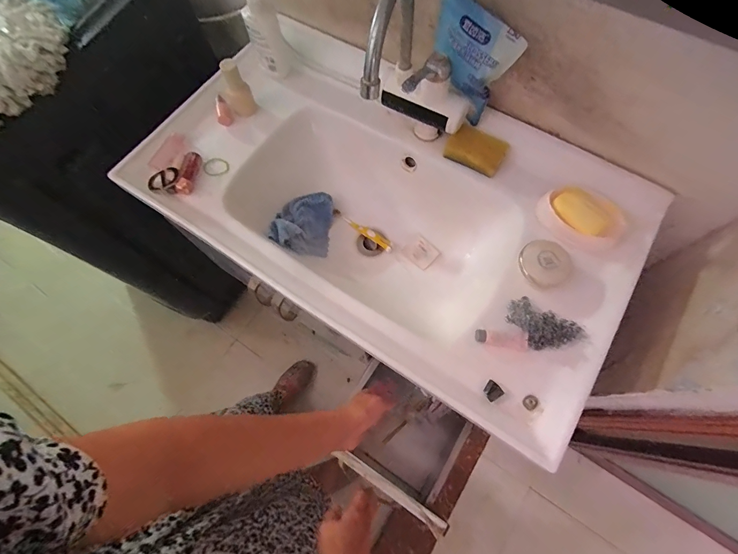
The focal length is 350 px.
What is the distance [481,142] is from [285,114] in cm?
34.4

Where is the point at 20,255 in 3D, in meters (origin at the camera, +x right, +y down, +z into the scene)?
(-1.283, -0.080, 1.299)

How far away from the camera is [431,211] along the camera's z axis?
68.0cm

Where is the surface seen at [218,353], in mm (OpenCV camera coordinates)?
(-598, 306, 1404)

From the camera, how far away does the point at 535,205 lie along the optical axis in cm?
57.1

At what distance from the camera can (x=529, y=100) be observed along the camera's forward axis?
0.562 meters

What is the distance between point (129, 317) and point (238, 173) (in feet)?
3.606

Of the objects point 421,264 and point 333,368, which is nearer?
point 421,264

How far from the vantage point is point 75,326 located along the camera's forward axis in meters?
1.374

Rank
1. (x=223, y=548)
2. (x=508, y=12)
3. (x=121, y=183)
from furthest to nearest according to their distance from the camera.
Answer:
(x=121, y=183), (x=508, y=12), (x=223, y=548)

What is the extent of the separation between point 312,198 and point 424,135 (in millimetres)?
240

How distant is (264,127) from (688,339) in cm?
73.2

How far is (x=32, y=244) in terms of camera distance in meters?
1.315

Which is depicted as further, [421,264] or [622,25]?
[421,264]

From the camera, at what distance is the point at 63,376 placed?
4.503 ft

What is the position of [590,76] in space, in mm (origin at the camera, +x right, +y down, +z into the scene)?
(314, -285, 501)

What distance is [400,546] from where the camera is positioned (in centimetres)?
103.8

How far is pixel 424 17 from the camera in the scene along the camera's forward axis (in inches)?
22.65

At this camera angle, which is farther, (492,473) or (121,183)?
(492,473)

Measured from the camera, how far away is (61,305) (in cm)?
134.4

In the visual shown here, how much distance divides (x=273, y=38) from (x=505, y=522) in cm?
140.9

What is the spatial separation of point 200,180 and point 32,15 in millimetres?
351

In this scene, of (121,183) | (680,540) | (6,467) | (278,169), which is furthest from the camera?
(680,540)
